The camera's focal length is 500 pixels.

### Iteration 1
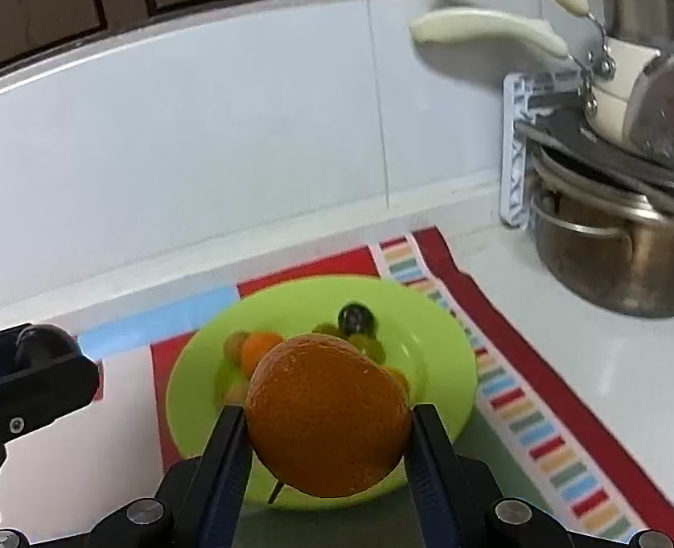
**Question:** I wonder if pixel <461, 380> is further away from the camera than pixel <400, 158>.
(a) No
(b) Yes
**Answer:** (a) No

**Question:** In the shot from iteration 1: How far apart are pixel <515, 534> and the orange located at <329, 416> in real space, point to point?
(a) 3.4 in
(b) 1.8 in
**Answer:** (b) 1.8 in


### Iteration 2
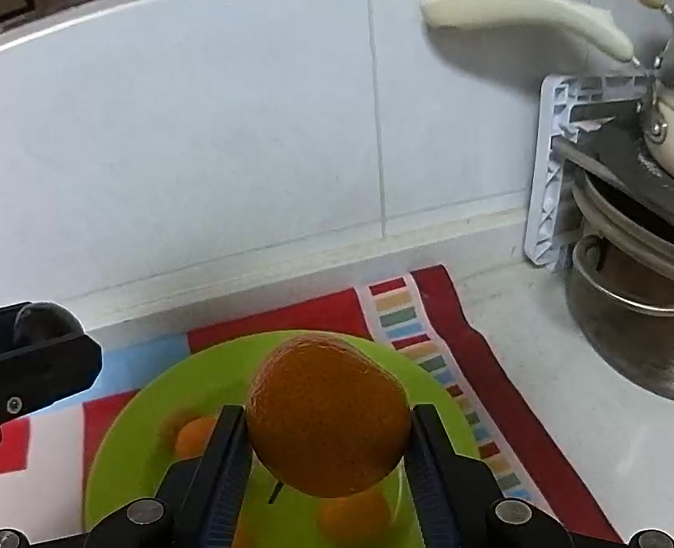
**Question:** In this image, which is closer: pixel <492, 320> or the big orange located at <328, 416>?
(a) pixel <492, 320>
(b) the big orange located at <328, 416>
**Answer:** (b) the big orange located at <328, 416>

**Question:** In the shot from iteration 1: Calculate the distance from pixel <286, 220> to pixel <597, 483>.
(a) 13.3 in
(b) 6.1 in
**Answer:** (a) 13.3 in

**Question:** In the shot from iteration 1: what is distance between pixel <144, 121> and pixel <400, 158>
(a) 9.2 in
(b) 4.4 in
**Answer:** (a) 9.2 in

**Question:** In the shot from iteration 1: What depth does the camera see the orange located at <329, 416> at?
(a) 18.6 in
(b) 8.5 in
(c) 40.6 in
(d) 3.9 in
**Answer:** (d) 3.9 in

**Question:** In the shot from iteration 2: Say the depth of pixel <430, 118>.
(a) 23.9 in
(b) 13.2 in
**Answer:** (b) 13.2 in

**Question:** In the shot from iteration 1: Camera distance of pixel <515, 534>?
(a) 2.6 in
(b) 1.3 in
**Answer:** (a) 2.6 in

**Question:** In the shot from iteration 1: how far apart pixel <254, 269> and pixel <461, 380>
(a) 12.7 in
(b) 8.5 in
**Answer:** (b) 8.5 in

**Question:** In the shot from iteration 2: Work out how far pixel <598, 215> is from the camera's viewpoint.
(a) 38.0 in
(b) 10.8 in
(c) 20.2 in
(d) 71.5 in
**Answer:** (b) 10.8 in

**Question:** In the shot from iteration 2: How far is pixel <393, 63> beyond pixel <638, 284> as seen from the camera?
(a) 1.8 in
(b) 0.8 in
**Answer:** (a) 1.8 in

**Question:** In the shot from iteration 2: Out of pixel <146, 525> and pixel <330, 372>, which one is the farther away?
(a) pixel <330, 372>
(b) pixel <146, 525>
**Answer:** (a) pixel <330, 372>

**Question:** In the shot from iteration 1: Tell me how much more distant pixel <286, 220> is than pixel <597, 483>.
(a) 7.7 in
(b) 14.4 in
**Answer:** (a) 7.7 in

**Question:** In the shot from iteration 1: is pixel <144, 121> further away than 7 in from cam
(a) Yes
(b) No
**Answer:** (a) Yes

